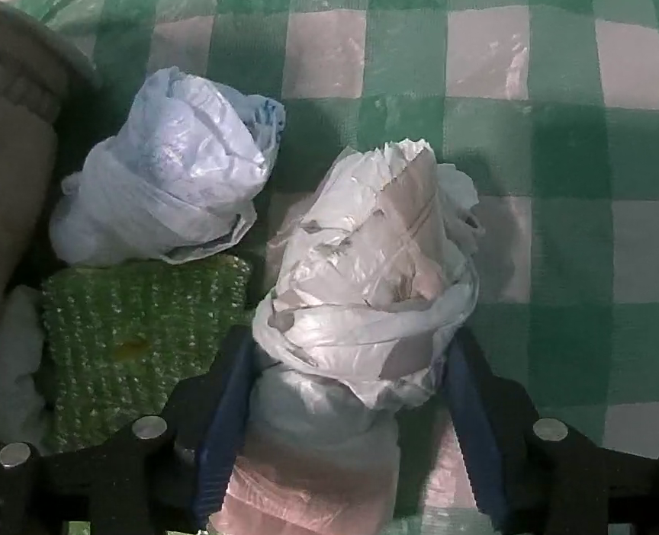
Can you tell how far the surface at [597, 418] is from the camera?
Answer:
131 mm.
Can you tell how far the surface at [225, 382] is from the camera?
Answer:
94 mm.
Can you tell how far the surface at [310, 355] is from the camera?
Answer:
99 mm.
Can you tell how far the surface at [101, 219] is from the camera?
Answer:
128 mm.
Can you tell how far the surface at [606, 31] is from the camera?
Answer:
133 mm.
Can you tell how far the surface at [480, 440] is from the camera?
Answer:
83 mm.
